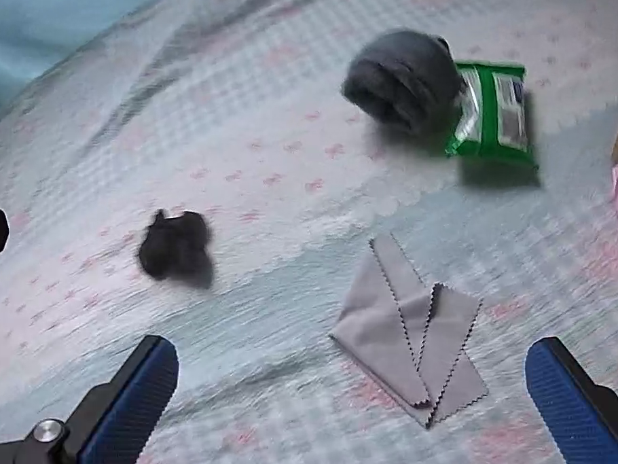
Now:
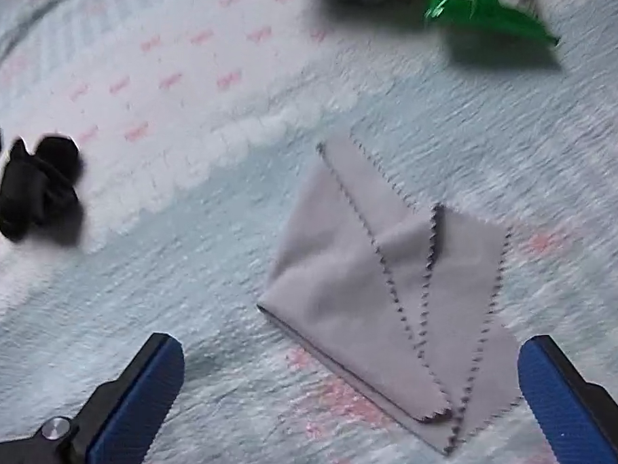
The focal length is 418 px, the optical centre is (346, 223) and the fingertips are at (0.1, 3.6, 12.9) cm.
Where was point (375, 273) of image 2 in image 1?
[396, 321]
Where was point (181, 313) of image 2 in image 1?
[282, 336]
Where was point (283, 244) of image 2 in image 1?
[346, 300]
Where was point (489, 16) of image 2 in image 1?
[489, 153]
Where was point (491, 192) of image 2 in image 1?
[473, 276]
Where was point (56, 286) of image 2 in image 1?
[192, 312]
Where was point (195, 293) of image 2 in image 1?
[291, 325]
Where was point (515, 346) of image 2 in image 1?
[474, 370]
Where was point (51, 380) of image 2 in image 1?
[188, 372]
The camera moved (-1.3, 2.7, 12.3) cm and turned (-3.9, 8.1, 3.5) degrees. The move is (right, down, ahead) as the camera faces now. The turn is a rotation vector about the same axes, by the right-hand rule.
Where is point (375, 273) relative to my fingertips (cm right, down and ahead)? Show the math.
In image 1: (396, 321)
Lens distortion: too large to triangulate
Estimated depth ≈ 16.6 cm
Right of the camera = (x - centre x) × depth / focal length = (375 - 346) × 16.6 / 418 = 1.2 cm
Down from the camera = (y - centre y) × depth / focal length = (273 - 223) × 16.6 / 418 = 2.0 cm
From the fingertips = (right, down, depth) - fingertips = (1.2, 2.0, 16.6) - (0.1, 3.6, 12.9) = (1.1, -1.6, 3.7) cm
Between the fingers? no
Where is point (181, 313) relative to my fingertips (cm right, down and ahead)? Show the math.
In image 1: (282, 336)
Lens distortion: too large to triangulate
Estimated depth ≈ 16.8 cm
Right of the camera ≈ -7.1 cm
Down from the camera ≈ 3.9 cm
From the fingertips = (right, down, depth) - fingertips = (-7.1, 3.9, 16.8) - (0.1, 3.6, 12.9) = (-7.2, 0.3, 3.9) cm
Between the fingers? no
